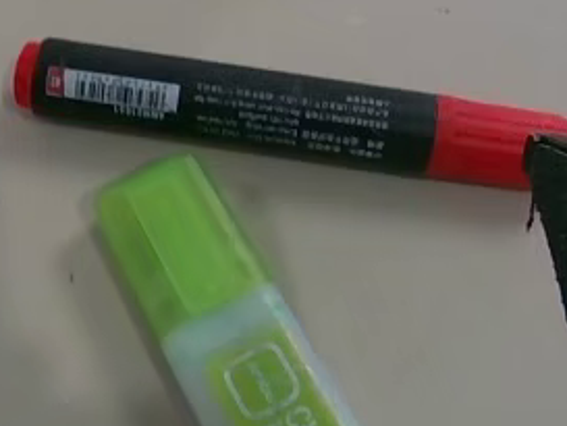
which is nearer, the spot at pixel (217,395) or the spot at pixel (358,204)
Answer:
the spot at pixel (217,395)
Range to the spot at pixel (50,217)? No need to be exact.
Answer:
0.16 meters
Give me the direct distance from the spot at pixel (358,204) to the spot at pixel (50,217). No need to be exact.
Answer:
0.06 meters
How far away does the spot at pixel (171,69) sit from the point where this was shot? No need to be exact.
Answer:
0.16 meters
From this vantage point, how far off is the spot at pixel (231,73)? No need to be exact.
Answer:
0.16 meters
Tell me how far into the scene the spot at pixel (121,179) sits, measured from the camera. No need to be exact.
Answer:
0.16 meters
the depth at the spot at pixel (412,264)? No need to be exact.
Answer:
0.16 meters
